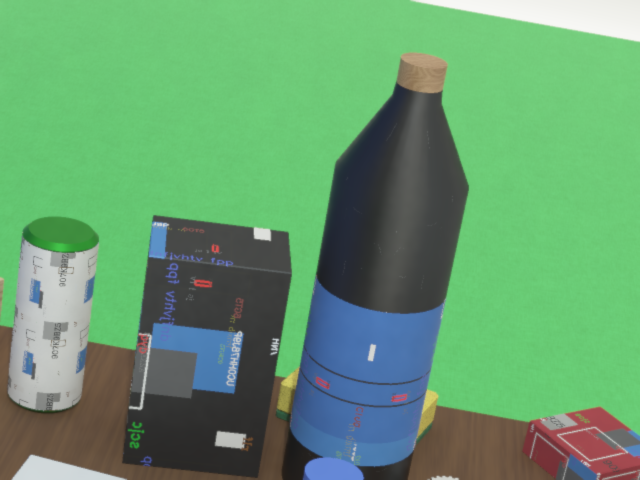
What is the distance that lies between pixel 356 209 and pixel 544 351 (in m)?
2.242

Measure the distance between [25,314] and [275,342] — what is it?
0.596 ft

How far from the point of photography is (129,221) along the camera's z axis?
348.1cm

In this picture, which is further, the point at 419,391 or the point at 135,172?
the point at 135,172

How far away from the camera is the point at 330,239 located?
3.497 ft

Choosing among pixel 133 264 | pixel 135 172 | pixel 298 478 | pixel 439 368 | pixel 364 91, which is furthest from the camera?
pixel 364 91

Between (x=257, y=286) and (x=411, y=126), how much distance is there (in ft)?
0.494

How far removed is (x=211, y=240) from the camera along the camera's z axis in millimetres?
1108

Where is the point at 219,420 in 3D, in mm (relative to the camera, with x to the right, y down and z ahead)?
(-68, 123, 1124)

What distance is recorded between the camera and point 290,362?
3.023 metres

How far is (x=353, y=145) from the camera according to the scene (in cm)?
105.5

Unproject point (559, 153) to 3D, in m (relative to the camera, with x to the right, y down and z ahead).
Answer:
(0.624, -0.225, 4.309)

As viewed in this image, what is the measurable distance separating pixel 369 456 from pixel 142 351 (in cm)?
16.6

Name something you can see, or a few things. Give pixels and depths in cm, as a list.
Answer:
- bottle (380, 284): 105.1 cm
- box (207, 346): 110.0 cm

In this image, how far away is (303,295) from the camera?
10.788 feet

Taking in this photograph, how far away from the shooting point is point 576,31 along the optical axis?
5.439m

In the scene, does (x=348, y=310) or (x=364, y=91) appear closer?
(x=348, y=310)

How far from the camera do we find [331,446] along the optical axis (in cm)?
110.2
